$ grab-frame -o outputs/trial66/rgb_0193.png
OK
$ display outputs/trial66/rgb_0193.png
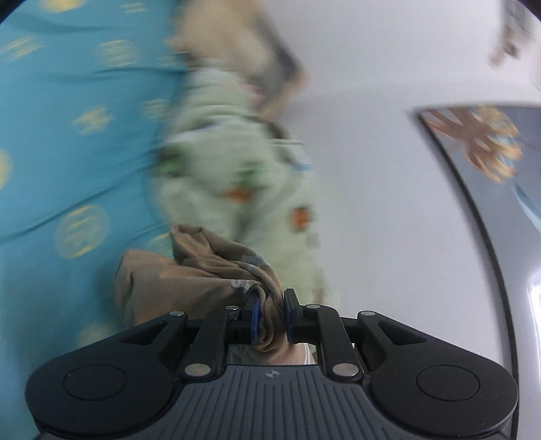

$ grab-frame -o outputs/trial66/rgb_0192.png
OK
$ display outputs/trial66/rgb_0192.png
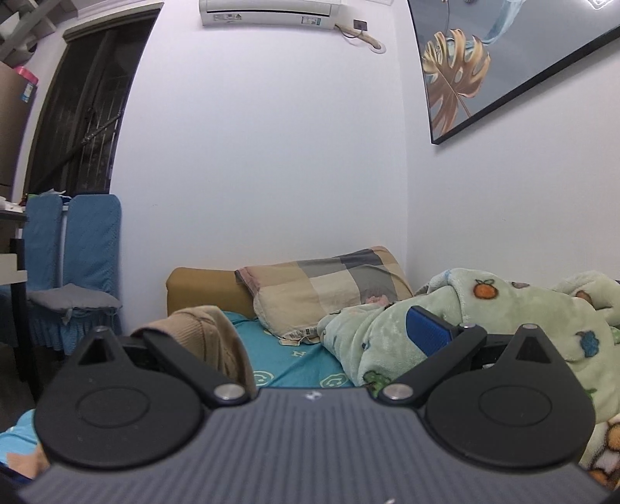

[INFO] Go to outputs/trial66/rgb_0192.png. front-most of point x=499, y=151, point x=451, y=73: Point x=499, y=151.
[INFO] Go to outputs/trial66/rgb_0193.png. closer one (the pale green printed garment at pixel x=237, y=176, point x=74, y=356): Point x=74, y=356.
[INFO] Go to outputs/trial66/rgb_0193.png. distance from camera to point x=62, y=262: 0.241 metres.
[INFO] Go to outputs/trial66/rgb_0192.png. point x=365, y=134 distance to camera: 1.394 metres.
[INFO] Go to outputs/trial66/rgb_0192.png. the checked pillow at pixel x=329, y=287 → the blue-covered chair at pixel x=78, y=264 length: 1.259 metres.
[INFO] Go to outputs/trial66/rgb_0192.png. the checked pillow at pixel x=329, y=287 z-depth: 1.070 metres.
